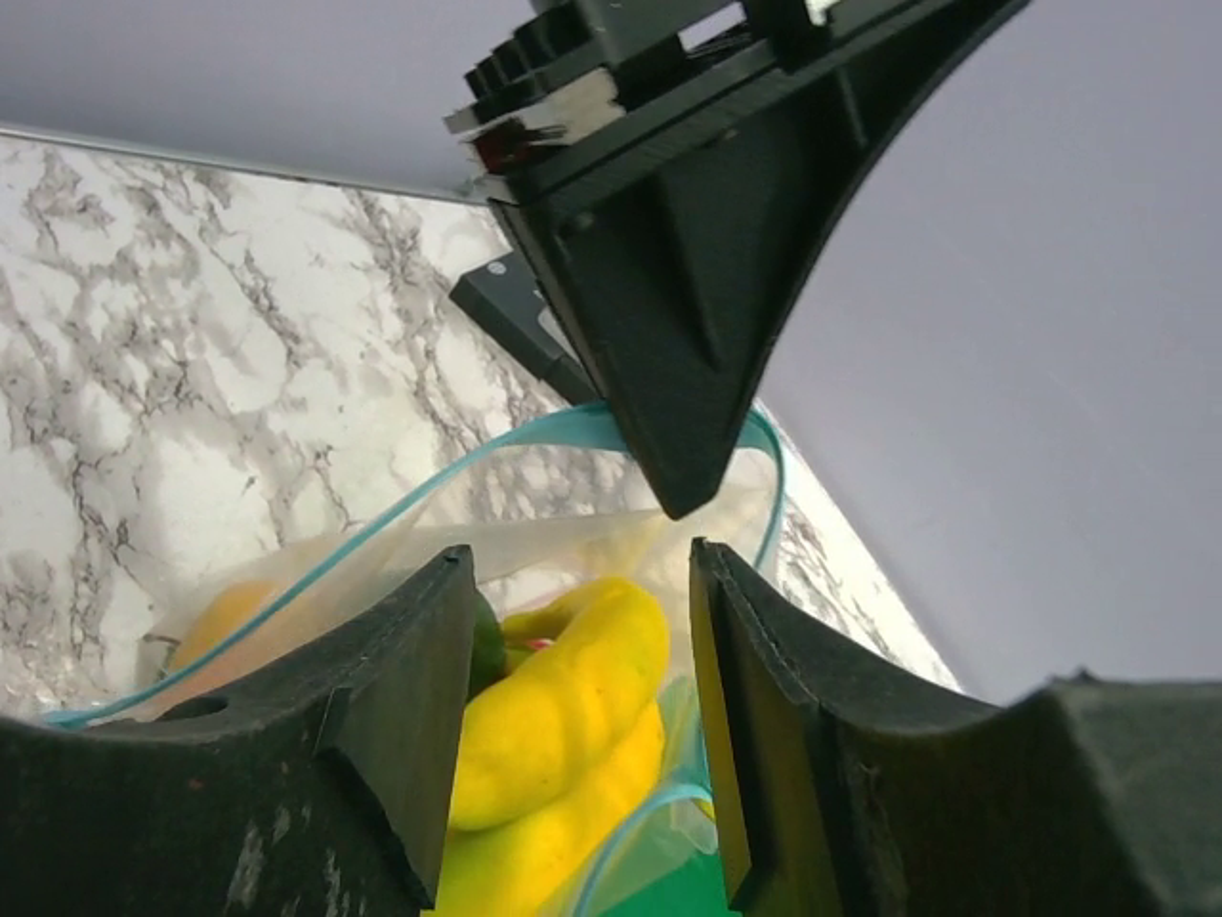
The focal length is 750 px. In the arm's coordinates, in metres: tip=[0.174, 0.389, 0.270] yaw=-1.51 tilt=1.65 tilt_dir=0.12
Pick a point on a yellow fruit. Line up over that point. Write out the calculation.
Yellow fruit: pixel (537, 730)
Going straight down, the gripper lands at: (253, 895)
Error right in the picture ≈ 0.015 m
Error up in the picture ≈ -0.012 m, ignoring height (the point only appears above the landing spot because of the viewpoint)
Picture right, in the arm's axes = (cos(yaw), sin(yaw)) = (cos(-1.51), sin(-1.51)) = (0.061, -0.998)
Picture up, in the arm's axes = (-sin(yaw), cos(yaw)) = (0.998, 0.061)
Move = error right × picture right + error up × picture up = 0.015 × (0.061, -0.998) + (-0.012) × (0.998, 0.061) = (-0.011, -0.016) m
Target = tip + move = (0.174, 0.389) + (-0.011, -0.016) = (0.163, 0.373) m
Length of the move = √((-0.011)² + (-0.016)²) = 0.019 m
Already lined up (within 0.02 m)? 0.019 < 0.02, so yes
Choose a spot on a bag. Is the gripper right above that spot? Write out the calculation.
Bag: pixel (562, 491)
Going straight down, the gripper lands at: (253, 895)
Error right in the picture ≈ 0.123 m
Error up in the picture ≈ 0.283 m
Picture right, in the arm's axes = (cos(yaw), sin(yaw)) = (cos(-1.51), sin(-1.51)) = (0.061, -0.998)
Picture up, in the arm's axes = (-sin(yaw), cos(yaw)) = (0.998, 0.061)
Move = error right × picture right + error up × picture up = 0.123 × (0.061, -0.998) + 0.283 × (0.998, 0.061) = (0.290, -0.105) m
Target = tip + move = (0.174, 0.389) + (0.290, -0.105) = (0.464, 0.284) m
Length of the move = √(0.290² + (-0.105)²) = 0.308 m
Lined up (within 0.02 m)? 0.308 ≥ 0.02, so no
